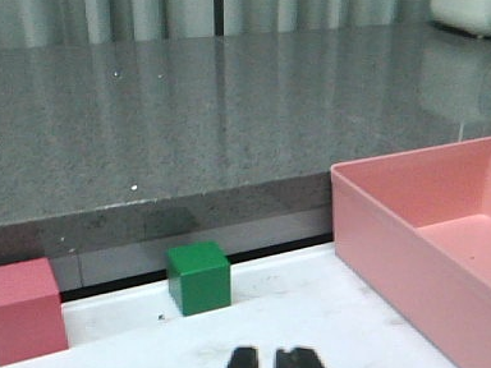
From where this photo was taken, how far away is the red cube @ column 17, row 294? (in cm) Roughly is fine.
50cm
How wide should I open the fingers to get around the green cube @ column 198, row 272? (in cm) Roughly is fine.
6cm
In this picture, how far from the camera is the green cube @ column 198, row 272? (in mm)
567mm
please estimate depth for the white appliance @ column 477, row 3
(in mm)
1188mm
